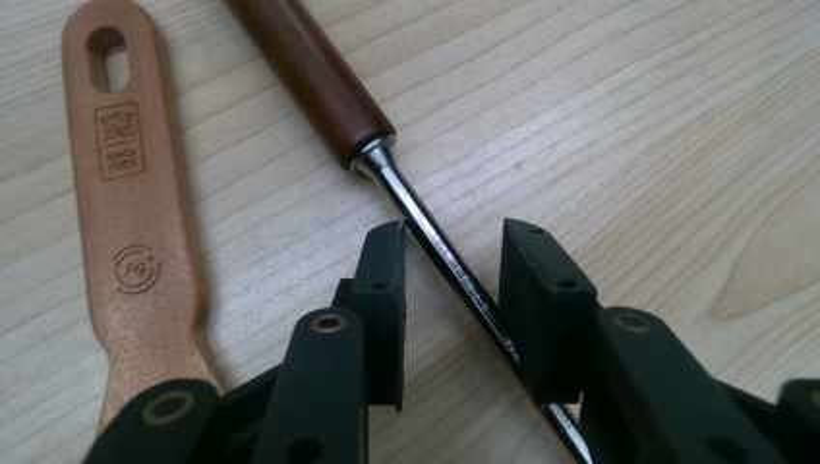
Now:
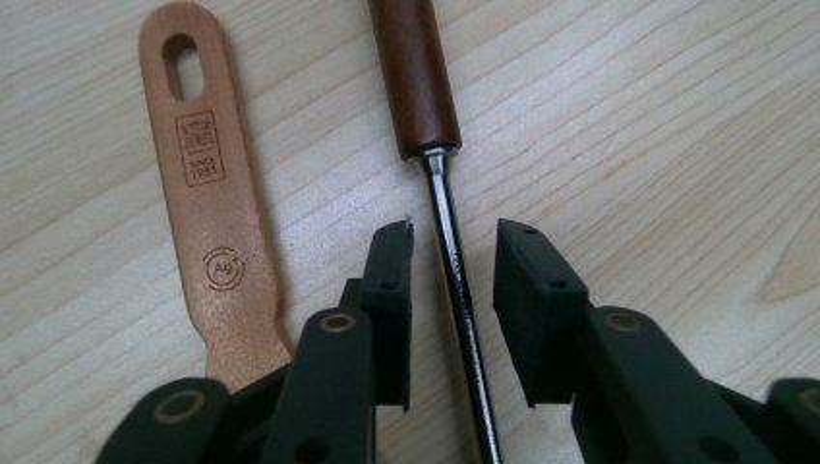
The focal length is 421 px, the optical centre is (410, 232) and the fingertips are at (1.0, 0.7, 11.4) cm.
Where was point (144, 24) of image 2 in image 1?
[70, 15]
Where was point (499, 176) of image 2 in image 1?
[440, 181]
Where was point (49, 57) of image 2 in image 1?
out of view
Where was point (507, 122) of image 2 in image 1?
[447, 128]
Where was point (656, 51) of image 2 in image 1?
[596, 67]
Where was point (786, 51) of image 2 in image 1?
[720, 73]
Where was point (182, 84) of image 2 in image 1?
[108, 78]
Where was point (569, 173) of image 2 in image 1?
[512, 180]
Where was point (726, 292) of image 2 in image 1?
[678, 308]
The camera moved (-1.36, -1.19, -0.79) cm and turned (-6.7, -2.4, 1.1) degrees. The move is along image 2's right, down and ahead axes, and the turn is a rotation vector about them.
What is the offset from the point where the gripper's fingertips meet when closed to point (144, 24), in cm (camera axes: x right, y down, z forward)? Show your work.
Match in image 1: (70, 15)
Lens distortion: small
With the camera's turn undone = (70, 15) rotated by (6.7, 2.4, -1.1) degrees = (72, -36)
Parallax in x = 72 − 144 = -72 px
Pixels from centre = 72 − 410 = -338 px
Depth = (focal length × move right − pixels from centre × move ahead) / parallax = (421 × (-1.36) − (-338) × (-0.79)) / (-72) = (-572.56 − 267.02) / (-72) = -839.58 / (-72) = 11.7 cm
Right of the camera ≈ -7.5 cm
Down from the camera ≈ -5.9 cm
Offset = (right, down, depth) − fingertips = (-7.5, -5.9, 11.7) − (1.0, 0.7, 11.4) = (-8.5, -6.6, 0.3) cm
Would closing now pinch that exact spot? no
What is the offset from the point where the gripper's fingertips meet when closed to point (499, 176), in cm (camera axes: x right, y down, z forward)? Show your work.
Match in image 1: (440, 181)
Lens distortion: small
With the camera's turn undone = (440, 181) rotated by (6.7, 2.4, -1.1) degrees = (457, 129)
Parallax in y = 129 − 176 = -47 px
Pixels from centre = 129 − 232 = -103 px
Depth = (focal length × move down − pixels from centre × move ahead) / parallax = (421 × (-1.19) − (-103) × (-0.79)) / (-47) = (-500.99 − 81.37) / (-47) = -582.36 / (-47) = 12.4 cm
Right of the camera = (x − centre x) × depth / focal length = (499 − 410) × 12.4 / 421 = 2.6 cm
Down from the camera = (y − centre y) × depth / focal length = (176 − 232) × 12.4 / 421 = -1.6 cm
Offset = (right, down, depth) − fingertips = (2.6, -1.6, 12.4) − (1.0, 0.7, 11.4) = (1.6, -2.3, 1.0) cm
Would closing now pinch that exact spot? no
